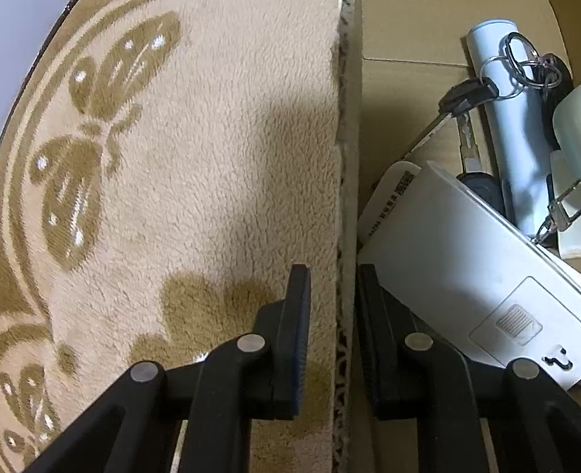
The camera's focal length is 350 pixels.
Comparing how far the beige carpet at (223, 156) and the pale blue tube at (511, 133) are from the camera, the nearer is the pale blue tube.
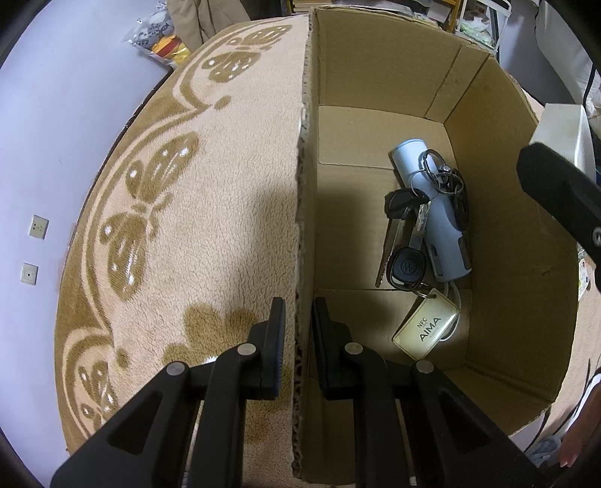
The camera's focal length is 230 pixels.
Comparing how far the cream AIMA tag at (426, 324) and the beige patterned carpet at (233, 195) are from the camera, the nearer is the cream AIMA tag.
